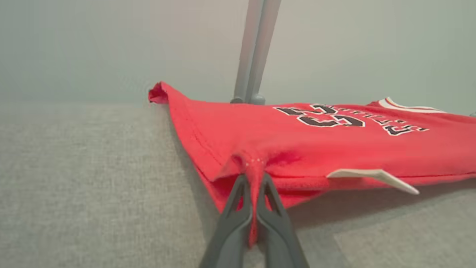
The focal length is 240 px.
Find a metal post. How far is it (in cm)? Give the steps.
Pixel: (256, 46)
Opposite edges: (241, 47), (268, 51)
Span in pixels = sqrt((268 - 241)^2 + (51 - 47)^2) = 27 px
True span: about 6.5 cm
Depth = focal length * true span / span in pixels = 240 * 6.5 / 27 = 57.8 cm
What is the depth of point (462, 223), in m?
0.19
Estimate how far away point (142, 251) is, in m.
0.12
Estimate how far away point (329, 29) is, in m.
0.57
